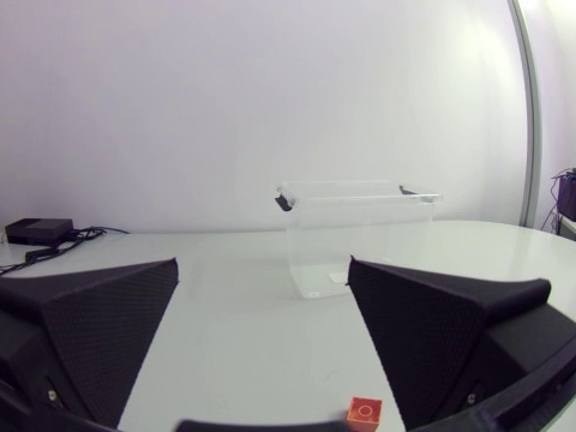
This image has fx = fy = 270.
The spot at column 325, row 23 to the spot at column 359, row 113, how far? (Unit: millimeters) About 306 mm.
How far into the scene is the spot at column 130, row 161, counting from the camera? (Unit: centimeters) About 68.4 cm.
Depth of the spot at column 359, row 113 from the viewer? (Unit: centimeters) About 77.6 cm.
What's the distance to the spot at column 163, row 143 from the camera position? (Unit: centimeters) About 69.2 cm.
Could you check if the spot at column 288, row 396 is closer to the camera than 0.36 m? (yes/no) Yes.
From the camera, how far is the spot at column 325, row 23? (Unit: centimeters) About 67.8 cm.
